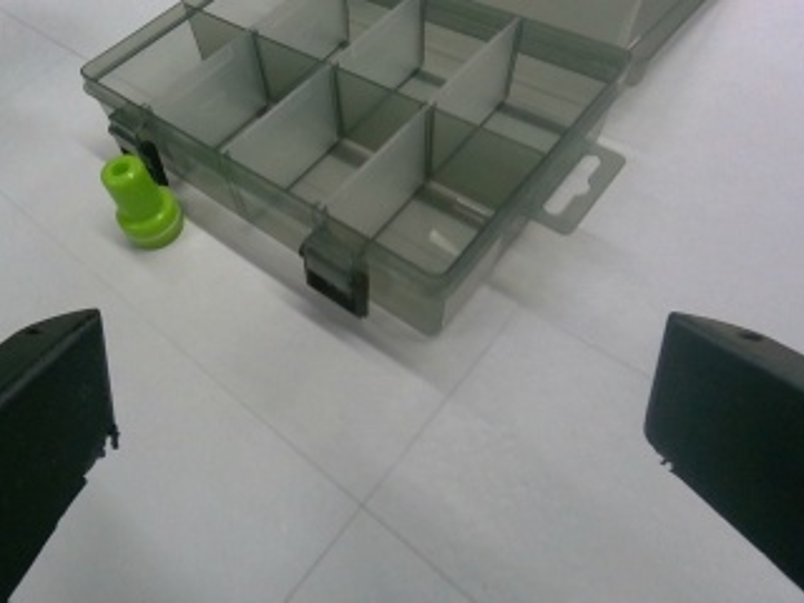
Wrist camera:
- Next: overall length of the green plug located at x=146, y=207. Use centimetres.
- Roughly 4.0 centimetres.
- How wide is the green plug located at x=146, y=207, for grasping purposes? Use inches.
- Roughly 1.0 inches.
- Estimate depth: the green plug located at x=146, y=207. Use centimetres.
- Roughly 22.5 centimetres.
